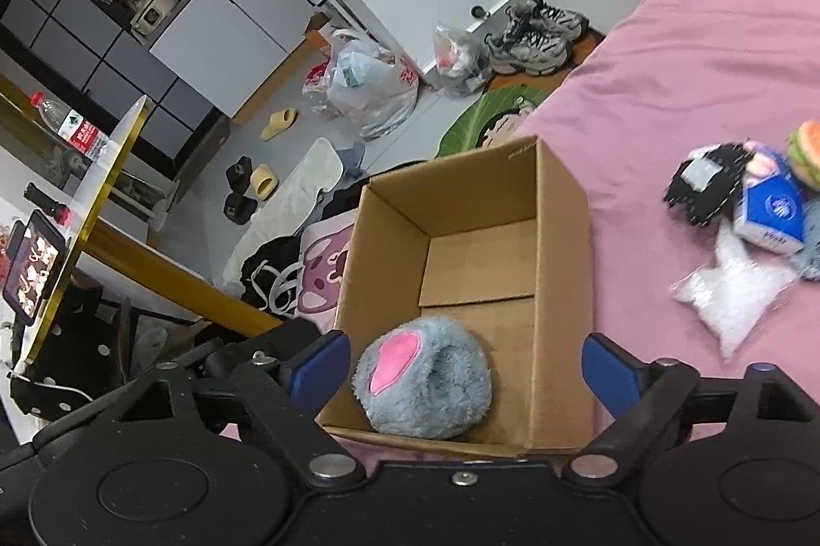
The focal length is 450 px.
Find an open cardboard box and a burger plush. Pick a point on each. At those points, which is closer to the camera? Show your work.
Open cardboard box: at (563, 220), depth ≈ 27.7 cm
Burger plush: at (819, 157), depth ≈ 21.8 cm
Comparison: 21.8 < 27.7
Closer to the camera: burger plush
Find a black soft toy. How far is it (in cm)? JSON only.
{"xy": [712, 184], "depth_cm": 25.1}
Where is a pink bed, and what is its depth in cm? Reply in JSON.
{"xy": [751, 35], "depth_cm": 31.8}
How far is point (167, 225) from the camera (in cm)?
218.5
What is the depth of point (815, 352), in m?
0.20
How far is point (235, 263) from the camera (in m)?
1.45
